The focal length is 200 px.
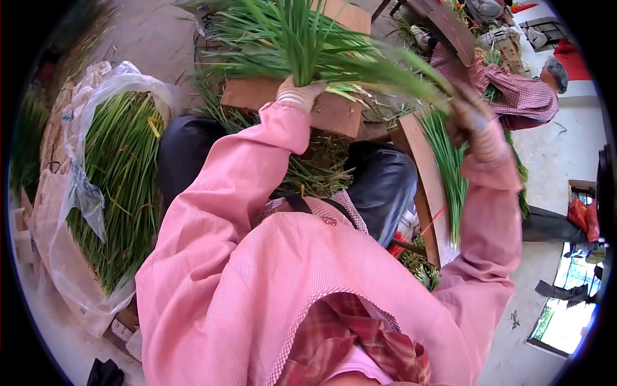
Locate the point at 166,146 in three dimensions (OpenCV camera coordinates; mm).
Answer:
(-250, -85, 268)

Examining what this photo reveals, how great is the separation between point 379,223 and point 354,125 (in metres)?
0.254

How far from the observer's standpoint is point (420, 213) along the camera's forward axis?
0.591 m

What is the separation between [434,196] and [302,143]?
0.456 meters

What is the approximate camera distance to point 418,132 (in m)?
0.486

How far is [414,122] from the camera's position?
0.482m

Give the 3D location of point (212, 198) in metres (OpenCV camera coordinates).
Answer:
(-0.120, 0.004, 0.219)

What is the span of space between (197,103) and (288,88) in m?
0.626

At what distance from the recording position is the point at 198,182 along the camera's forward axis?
253mm

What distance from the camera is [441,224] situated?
539 millimetres

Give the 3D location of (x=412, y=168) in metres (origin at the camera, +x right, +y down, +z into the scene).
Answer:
(0.262, -0.070, 0.456)

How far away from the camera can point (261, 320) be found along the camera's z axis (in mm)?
136

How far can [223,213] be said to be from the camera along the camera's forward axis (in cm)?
23.4

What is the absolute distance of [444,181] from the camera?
1.689 feet

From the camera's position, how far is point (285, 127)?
27.4cm

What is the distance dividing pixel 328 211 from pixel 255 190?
17.1cm
